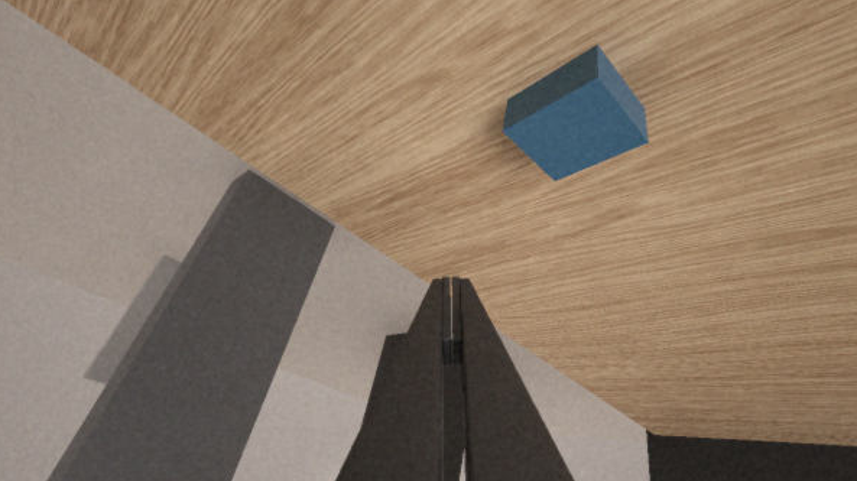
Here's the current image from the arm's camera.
Input: how far the block at [577, 116] from gripper fingers
In centimetres, please.
Output: Approximately 9.1 cm
Input: How far do the arm's fingertips sit from the spot at [825, 93]? In centimetres, please.
Output: Approximately 16.3 cm
Input: Find the left/right offset of the spot at [798, 198] relative to the tips of the gripper. In centimetres, please.
Output: Right: 17.0 cm
Input: How far forward must the end effector still travel before its fingertips come level with the spot at [798, 198]? In centimetres, please.
Output: Approximately 8.7 cm
